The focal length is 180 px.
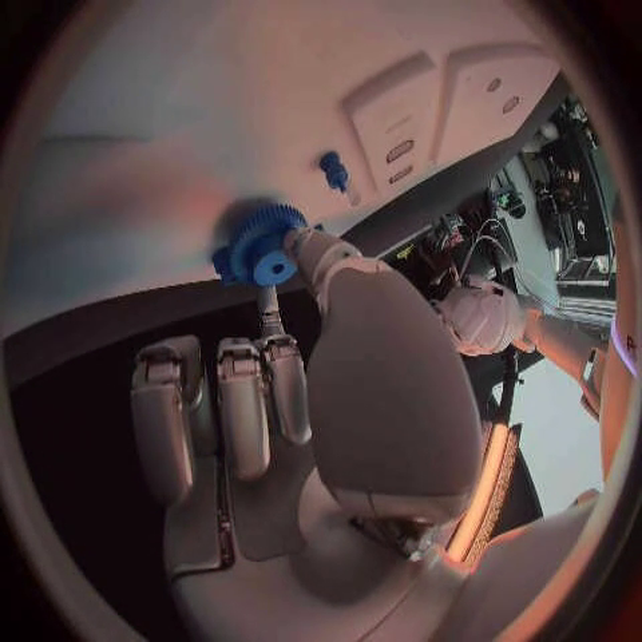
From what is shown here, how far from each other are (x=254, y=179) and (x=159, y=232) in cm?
6.0

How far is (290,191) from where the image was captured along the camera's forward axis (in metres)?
0.113

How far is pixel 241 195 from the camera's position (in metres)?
0.093

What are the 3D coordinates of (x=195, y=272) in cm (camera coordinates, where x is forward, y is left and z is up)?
(13.5, 10.5, 3.4)

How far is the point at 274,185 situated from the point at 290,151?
23 mm

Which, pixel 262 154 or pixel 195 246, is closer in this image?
pixel 262 154

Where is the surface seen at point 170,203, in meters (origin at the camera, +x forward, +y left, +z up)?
(0.065, 0.073, 0.047)

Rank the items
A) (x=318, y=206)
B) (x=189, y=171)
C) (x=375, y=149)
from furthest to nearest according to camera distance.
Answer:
(x=318, y=206), (x=375, y=149), (x=189, y=171)

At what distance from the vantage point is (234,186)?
0.083 metres

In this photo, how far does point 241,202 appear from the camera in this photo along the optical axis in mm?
98

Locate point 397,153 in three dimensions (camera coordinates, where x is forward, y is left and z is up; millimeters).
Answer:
(103, -60, 99)

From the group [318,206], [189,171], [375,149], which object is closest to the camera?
[189,171]

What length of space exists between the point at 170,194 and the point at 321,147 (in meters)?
0.084

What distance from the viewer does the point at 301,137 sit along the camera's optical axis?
0.243 ft

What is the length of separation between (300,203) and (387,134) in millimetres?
76

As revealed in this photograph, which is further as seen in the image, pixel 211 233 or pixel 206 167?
pixel 211 233

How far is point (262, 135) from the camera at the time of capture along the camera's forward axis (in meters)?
0.064

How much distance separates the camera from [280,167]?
0.289 ft

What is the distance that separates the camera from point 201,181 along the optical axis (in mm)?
67

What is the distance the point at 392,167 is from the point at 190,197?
14.4 centimetres

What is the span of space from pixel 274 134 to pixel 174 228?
0.228 feet

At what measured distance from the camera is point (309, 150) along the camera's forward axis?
0.085 m

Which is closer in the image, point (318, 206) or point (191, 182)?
point (191, 182)
